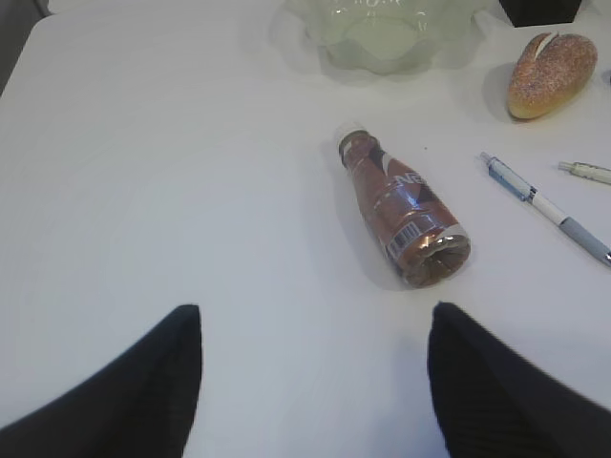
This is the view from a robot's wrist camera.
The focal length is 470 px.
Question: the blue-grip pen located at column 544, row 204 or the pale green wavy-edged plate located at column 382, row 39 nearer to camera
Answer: The blue-grip pen.

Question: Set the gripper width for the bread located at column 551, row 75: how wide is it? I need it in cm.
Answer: 6.4 centimeters.

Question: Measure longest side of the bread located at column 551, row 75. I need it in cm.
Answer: 9.2 centimeters.

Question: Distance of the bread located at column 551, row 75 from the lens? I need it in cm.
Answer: 42.9 centimeters.

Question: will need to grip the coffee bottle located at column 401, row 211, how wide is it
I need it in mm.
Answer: 57 millimeters.

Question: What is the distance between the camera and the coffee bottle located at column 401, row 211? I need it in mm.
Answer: 339 millimeters.

